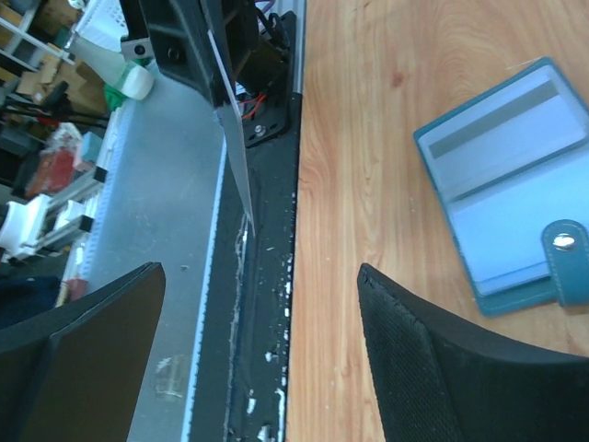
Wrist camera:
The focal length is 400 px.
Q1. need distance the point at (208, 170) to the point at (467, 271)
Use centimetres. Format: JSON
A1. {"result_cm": 36.3}

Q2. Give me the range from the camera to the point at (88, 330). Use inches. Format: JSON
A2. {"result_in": 3.4}

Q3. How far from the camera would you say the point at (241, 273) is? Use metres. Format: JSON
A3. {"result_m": 0.411}

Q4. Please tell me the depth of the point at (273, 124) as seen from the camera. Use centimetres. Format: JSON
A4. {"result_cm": 46.2}

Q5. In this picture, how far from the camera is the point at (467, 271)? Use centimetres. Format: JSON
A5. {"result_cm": 26.5}

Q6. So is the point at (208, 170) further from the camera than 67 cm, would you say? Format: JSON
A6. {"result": false}

